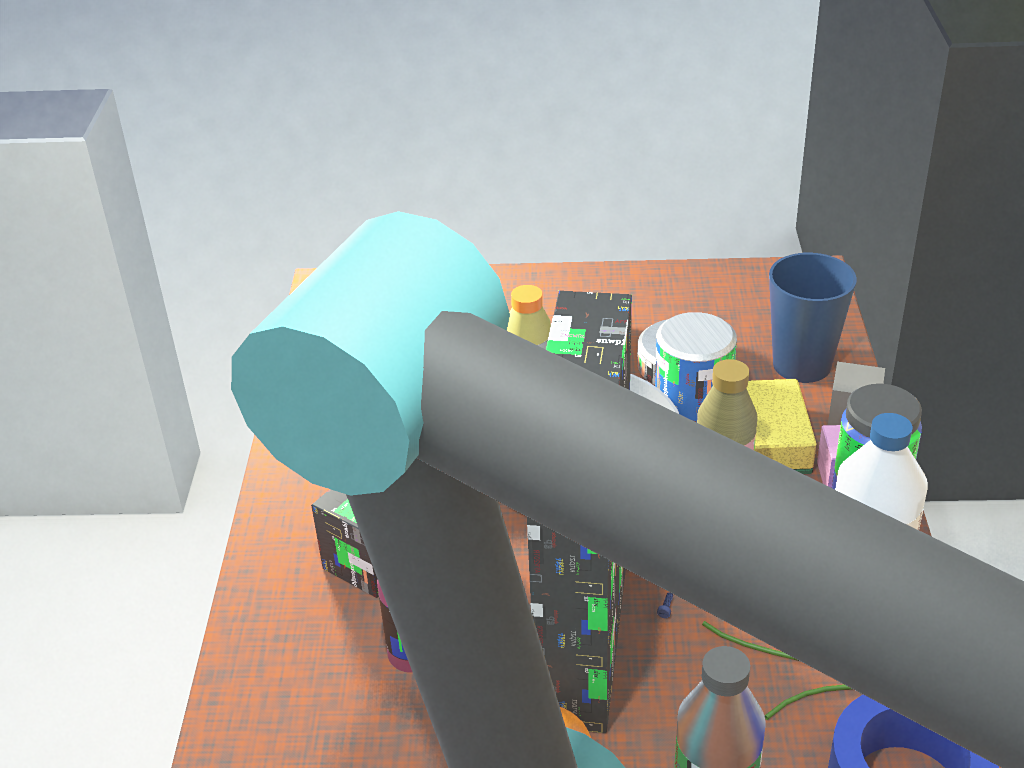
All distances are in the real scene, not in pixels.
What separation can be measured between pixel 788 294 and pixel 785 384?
0.087m

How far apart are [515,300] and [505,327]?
63.2cm

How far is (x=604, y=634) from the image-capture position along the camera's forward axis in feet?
3.205

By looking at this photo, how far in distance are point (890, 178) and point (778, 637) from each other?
1636 mm

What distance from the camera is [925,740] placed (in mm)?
1015

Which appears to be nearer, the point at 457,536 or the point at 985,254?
the point at 457,536

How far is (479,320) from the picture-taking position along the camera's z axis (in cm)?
63.5

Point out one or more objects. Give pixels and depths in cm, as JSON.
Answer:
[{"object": "sponge", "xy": [783, 424], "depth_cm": 126.8}, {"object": "cup", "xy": [806, 319], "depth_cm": 131.4}]

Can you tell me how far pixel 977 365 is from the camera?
2.078 metres

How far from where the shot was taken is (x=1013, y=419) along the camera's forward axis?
214.3cm

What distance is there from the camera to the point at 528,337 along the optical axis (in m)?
1.318

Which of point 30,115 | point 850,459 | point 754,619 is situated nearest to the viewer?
point 754,619

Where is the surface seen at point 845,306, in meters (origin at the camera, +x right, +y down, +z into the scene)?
(0.322, -0.075, 1.317)

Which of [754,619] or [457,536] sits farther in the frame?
[457,536]

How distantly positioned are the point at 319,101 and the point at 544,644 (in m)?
2.702

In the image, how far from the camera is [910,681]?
545mm

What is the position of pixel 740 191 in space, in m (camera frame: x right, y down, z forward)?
(0.513, -0.432, 3.057)

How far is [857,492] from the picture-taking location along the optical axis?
1053 mm
